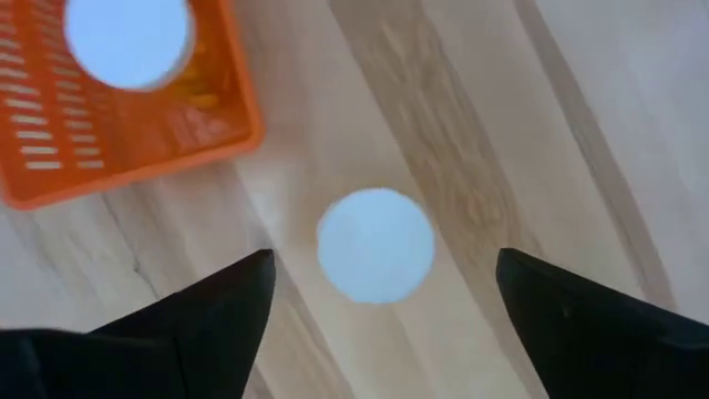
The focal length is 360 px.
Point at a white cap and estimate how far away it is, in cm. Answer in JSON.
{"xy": [129, 34], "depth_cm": 13.0}
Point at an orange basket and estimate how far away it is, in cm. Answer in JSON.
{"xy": [94, 137], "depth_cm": 19.2}
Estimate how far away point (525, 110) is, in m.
0.198
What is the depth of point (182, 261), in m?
0.206
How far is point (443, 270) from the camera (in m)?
0.206
